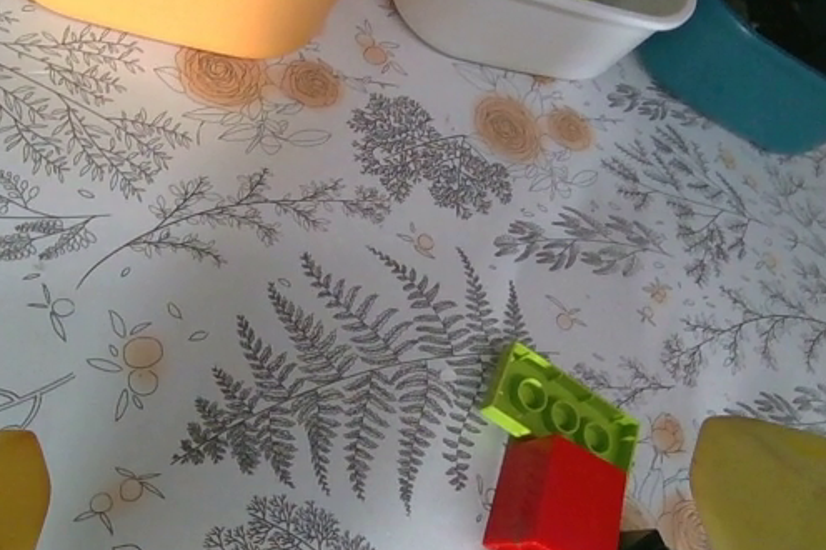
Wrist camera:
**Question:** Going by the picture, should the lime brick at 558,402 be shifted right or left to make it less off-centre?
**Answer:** left

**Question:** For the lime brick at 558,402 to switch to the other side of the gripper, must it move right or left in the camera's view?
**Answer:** left

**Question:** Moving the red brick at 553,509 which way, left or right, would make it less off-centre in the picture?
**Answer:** left

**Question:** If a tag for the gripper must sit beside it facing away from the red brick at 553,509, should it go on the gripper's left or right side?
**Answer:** left

